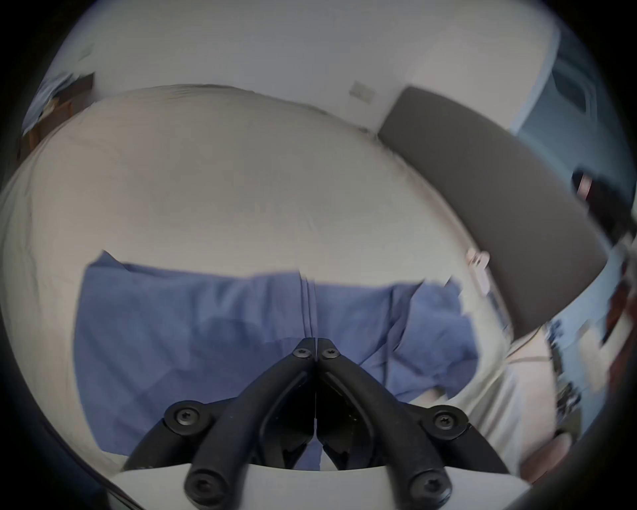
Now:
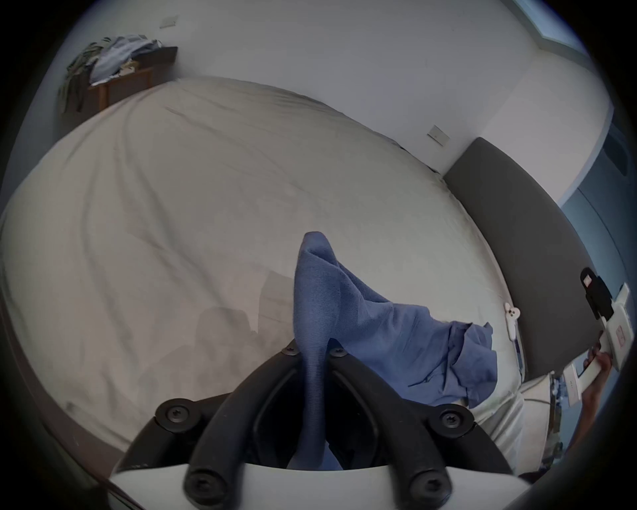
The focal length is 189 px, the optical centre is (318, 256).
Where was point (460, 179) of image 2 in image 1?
[395, 132]
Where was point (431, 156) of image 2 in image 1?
[358, 114]
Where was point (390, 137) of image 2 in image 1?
[309, 104]
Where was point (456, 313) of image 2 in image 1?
[361, 268]
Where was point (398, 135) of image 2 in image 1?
[316, 100]
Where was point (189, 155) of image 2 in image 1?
out of view
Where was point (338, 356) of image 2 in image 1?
on the gripper
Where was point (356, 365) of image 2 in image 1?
on the gripper
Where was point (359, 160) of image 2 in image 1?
[236, 122]
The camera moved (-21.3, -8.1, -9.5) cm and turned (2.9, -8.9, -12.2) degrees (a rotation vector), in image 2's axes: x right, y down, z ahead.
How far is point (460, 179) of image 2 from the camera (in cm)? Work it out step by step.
Same point in image 1: (395, 132)
Lens distortion: too large to triangulate
Depth by eye ≈ 105.2 cm
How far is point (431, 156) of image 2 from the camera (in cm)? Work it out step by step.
Same point in image 1: (358, 114)
Lens distortion: too large to triangulate
Depth by eye ≈ 116.4 cm
